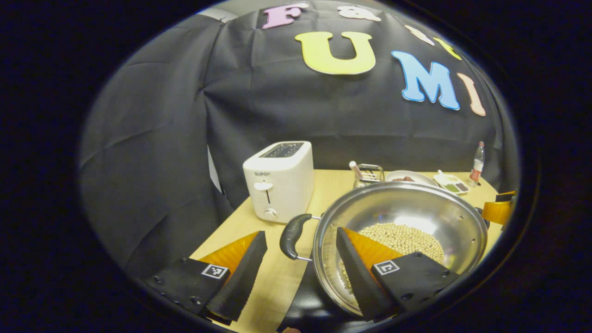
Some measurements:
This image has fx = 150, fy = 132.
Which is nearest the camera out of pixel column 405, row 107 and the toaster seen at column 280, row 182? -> the toaster seen at column 280, row 182
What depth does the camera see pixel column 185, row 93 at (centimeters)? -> 44.4cm
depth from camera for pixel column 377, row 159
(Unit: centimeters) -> 56.4cm
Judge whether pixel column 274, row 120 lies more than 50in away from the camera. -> no
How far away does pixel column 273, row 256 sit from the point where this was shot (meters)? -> 0.245m
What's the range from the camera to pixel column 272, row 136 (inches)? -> 24.6in
